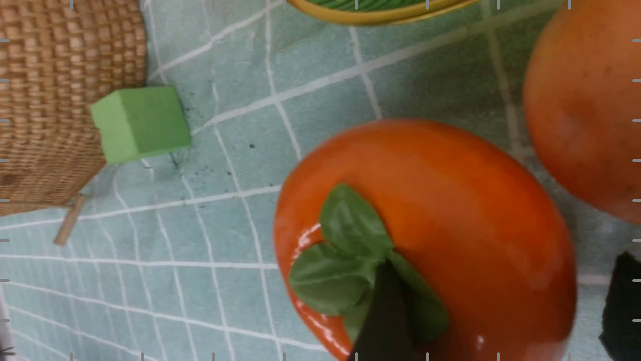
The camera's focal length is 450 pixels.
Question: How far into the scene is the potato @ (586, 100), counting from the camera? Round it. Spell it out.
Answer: nine centimetres

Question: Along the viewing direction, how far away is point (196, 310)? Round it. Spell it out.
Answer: thirty-one centimetres

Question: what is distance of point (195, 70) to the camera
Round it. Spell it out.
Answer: twenty-six centimetres

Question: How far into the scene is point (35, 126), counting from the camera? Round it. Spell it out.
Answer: twenty-five centimetres

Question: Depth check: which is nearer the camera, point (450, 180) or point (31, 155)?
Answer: point (450, 180)

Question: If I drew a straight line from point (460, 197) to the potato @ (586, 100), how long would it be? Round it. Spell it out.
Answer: three centimetres

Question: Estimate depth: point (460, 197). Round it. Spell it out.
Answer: nine centimetres

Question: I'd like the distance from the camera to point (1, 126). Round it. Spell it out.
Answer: twenty-four centimetres

